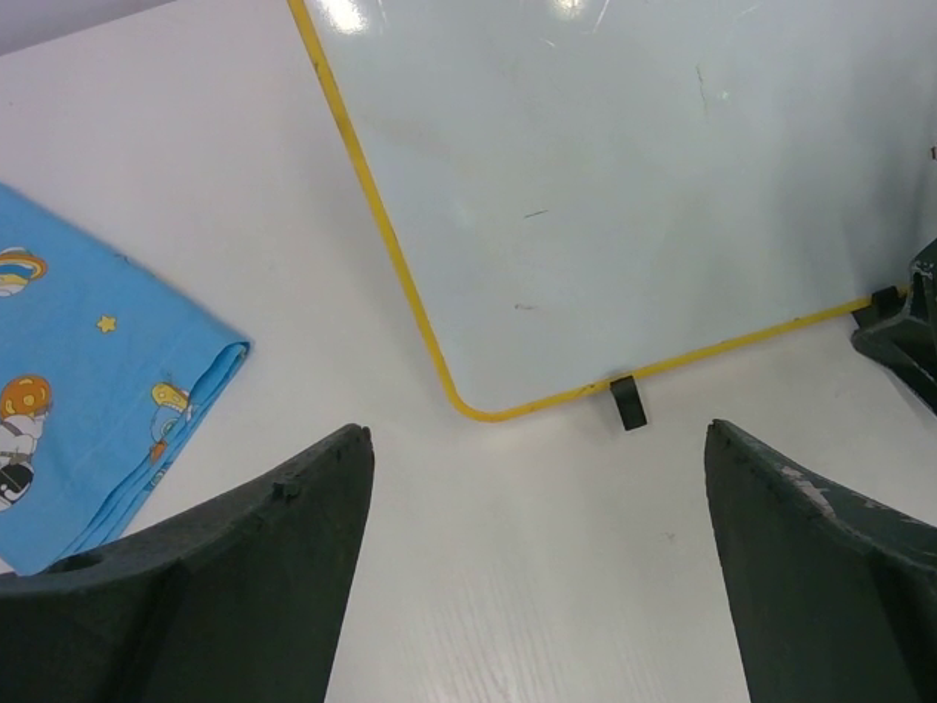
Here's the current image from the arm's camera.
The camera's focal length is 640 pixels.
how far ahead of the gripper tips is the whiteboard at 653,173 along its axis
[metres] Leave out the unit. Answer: 0.176
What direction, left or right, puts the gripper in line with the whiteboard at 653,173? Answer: right
